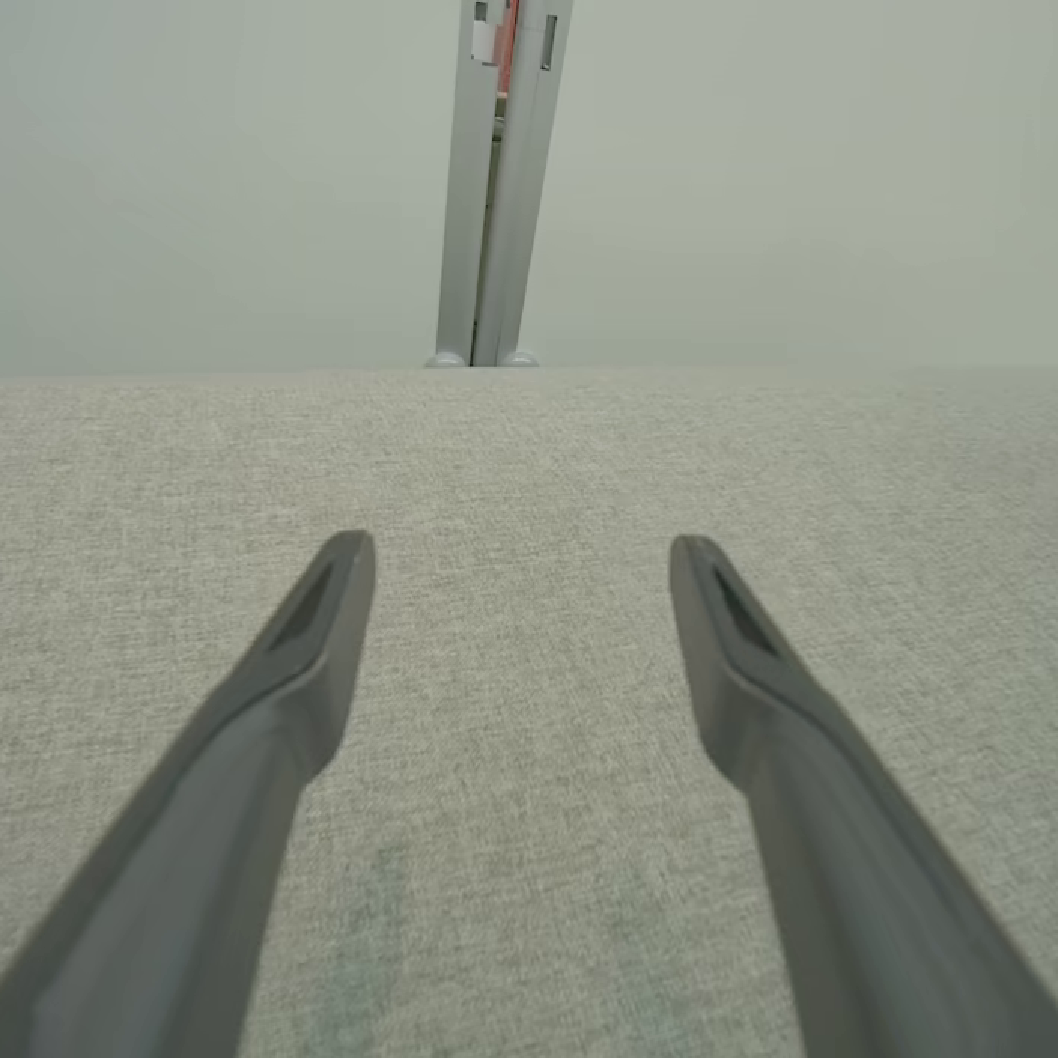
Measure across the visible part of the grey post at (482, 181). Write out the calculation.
Actual size ≈ 7.7 cm
Endpoints: (448, 179), (542, 187)
Size in the image = sqrt((542 - 448)^2 + (187 - 179)^2) = 94 px
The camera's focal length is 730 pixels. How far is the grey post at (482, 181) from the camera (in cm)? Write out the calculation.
Depth = focal length * actual size / size in the image = 730 * 7.7 / 94 = 59.8 cm
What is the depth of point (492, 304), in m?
0.65
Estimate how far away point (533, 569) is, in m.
0.22
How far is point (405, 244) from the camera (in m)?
0.59
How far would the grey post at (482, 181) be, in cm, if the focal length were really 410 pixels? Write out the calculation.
Depth = focal length * actual size / size in the image = 410 * 7.7 / 94 = 33.6 cm
